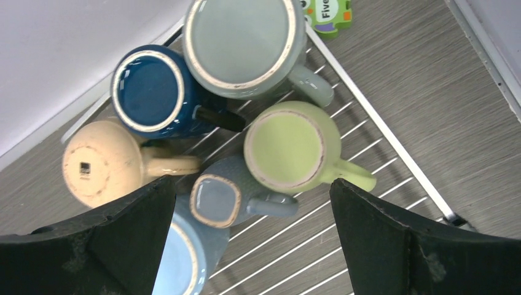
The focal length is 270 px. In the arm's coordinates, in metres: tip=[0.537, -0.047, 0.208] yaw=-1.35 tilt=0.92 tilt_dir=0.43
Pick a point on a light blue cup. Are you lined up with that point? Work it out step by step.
Light blue cup: at (196, 244)
Spot straight below the gripper: (268, 176)
Error right in the picture ≈ -0.069 m
Error up in the picture ≈ -0.061 m
Picture right, in the arm's axes = (cos(yaw), sin(yaw)) = (cos(-1.35), sin(-1.35)) = (0.219, -0.976)
Picture up, in the arm's axes = (-sin(yaw), cos(yaw)) = (0.976, 0.219)
Move = error right × picture right + error up × picture up = -0.069 × (0.219, -0.976) + (-0.061) × (0.976, 0.219) = (-0.075, 0.054) m
New position = tip + move = (0.537, -0.047) + (-0.075, 0.054) = (0.462, 0.007) m
Length of the move = √((-0.075)² + 0.054²) = 0.092 m
Lined up (within 0.02 m)? 0.092 ≥ 0.02, so no
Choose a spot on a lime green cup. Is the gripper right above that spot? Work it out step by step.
Lime green cup: at (292, 142)
Spot straight below the gripper: (268, 176)
Error right in the picture ≈ 0.017 m
Error up in the picture ≈ 0.024 m
Picture right, in the arm's axes = (cos(yaw), sin(yaw)) = (cos(-1.35), sin(-1.35)) = (0.219, -0.976)
Picture up, in the arm's axes = (-sin(yaw), cos(yaw)) = (0.976, 0.219)
Move = error right × picture right + error up × picture up = 0.017 × (0.219, -0.976) + 0.024 × (0.976, 0.219) = (0.027, -0.011) m
New position = tip + move = (0.537, -0.047) + (0.027, -0.011) = (0.564, -0.058) m
Length of the move = √(0.027² + (-0.011)²) = 0.029 m
Lined up (within 0.02 m)? 0.029 ≥ 0.02, so no
